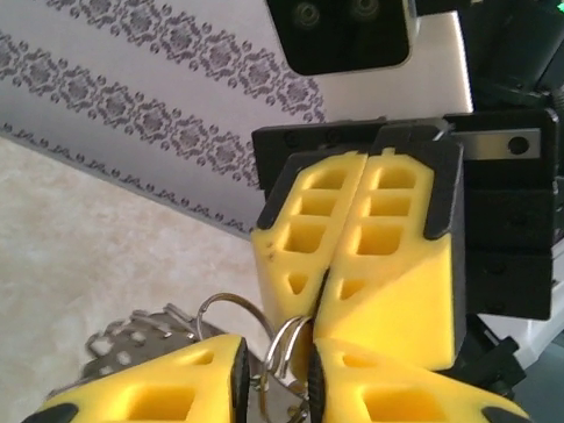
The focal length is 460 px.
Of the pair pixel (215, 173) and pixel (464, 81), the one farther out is pixel (215, 173).
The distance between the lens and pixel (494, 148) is 148 mm.
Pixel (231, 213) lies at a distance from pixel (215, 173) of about 73 mm.
